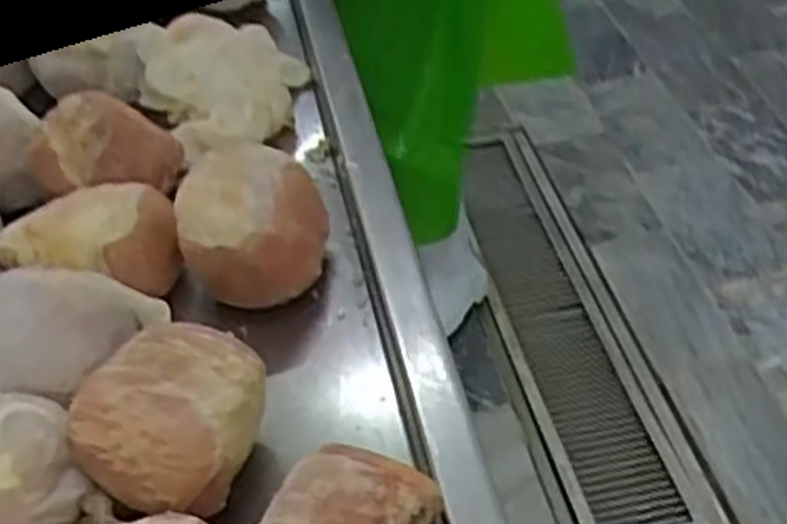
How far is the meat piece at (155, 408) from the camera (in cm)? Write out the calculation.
Edges: (68, 419), (262, 419)
Physical size ≈ 12.9 cm
Apparent size = 262 - 68 = 194 px
Focal length ≈ 1050 px
Depth = focal length * physical size / apparent size = 1050 * 12.9 / 194 = 69.8 cm
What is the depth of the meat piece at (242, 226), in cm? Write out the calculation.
Edges: (251, 144), (251, 309)
Physical size ≈ 13.7 cm
Apparent size = 309 - 144 = 165 px
Depth = focal length * physical size / apparent size = 1050 * 13.7 / 165 = 87.2 cm
